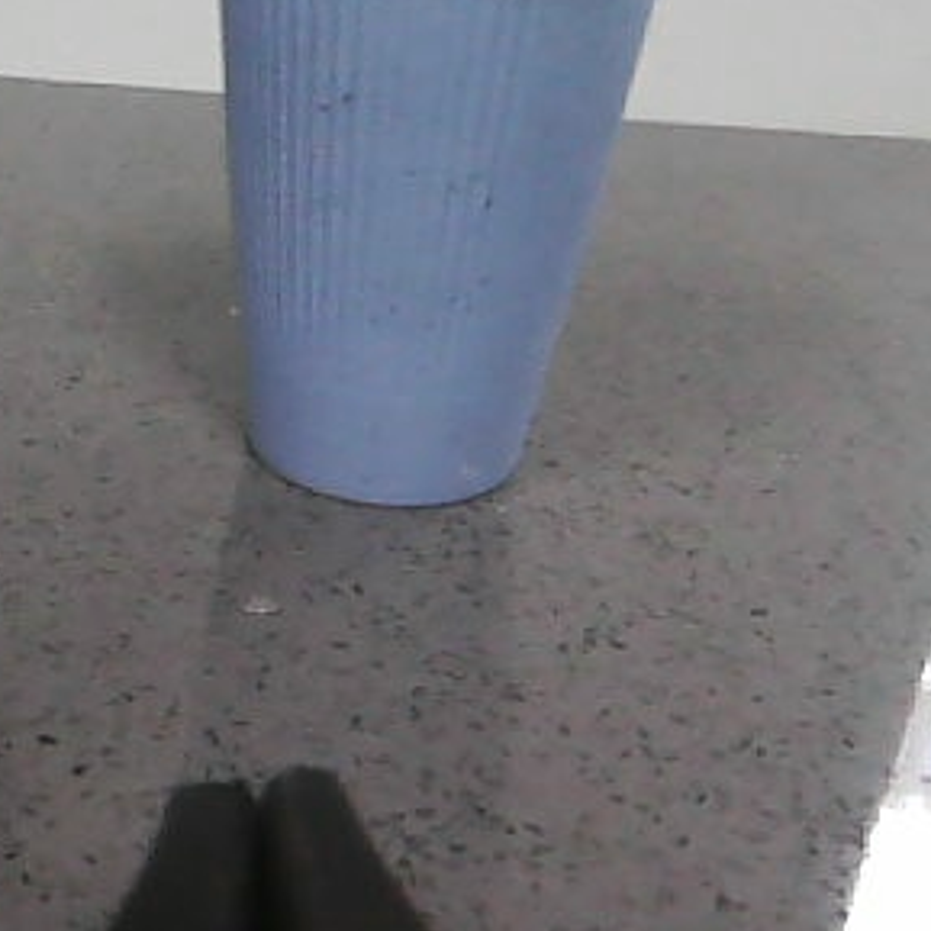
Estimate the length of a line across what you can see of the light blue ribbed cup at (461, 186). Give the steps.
Actual size ≈ 6.5 cm
Edges: (233, 186), (600, 186)
Size in the image = 600 − 233 = 367 px
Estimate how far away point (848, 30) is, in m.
0.55
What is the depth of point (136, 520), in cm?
29.4
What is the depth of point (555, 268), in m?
0.28
